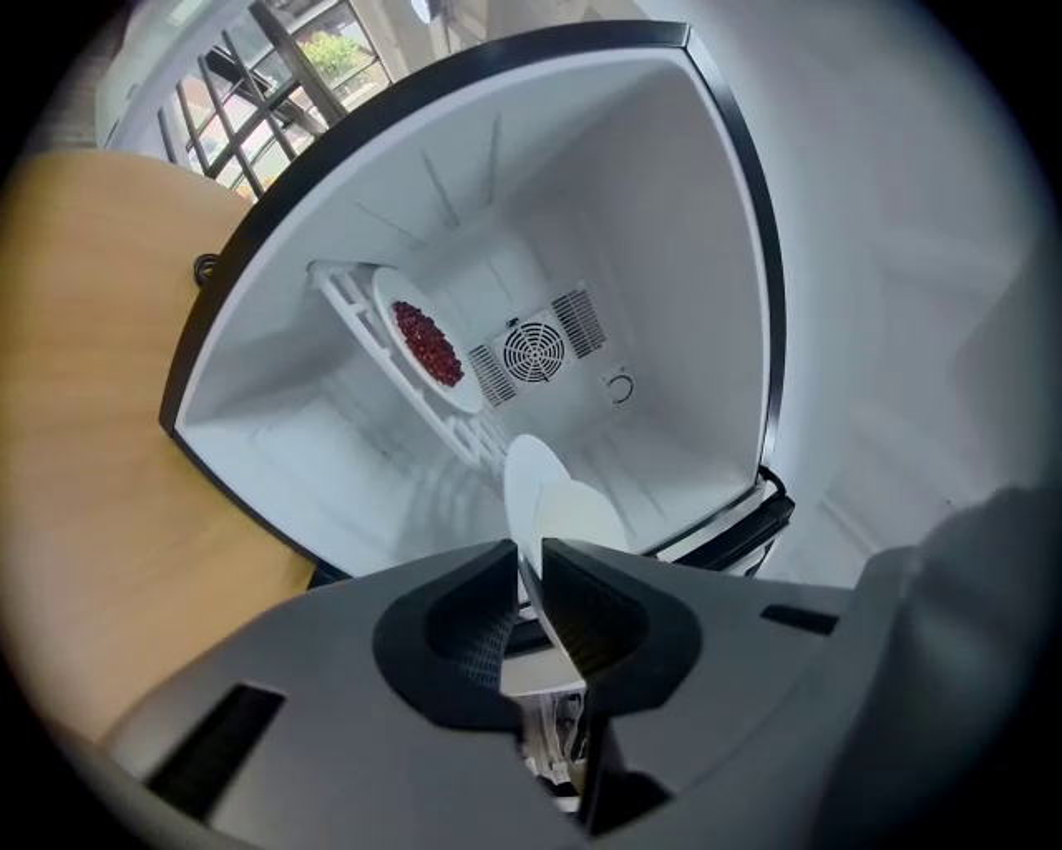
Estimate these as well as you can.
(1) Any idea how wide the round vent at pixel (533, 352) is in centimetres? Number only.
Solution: 7.8
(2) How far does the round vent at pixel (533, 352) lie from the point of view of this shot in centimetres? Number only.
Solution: 32.0
